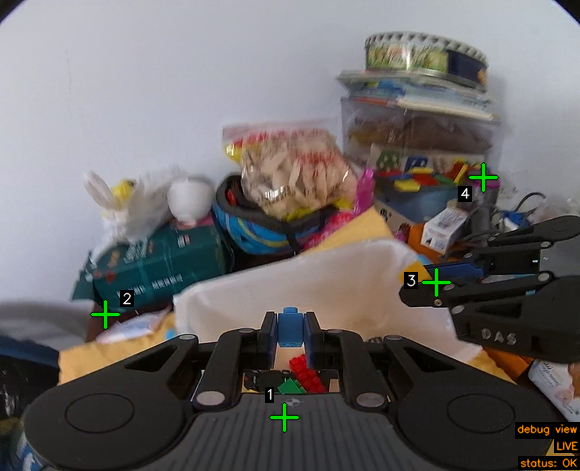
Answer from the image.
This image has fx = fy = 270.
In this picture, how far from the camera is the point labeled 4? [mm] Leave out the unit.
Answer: 390
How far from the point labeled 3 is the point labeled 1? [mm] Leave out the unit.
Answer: 134
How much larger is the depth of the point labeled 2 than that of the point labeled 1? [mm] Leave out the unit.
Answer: 380
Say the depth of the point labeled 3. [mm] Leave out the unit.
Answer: 149
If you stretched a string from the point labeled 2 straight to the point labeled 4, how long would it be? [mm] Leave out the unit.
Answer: 764
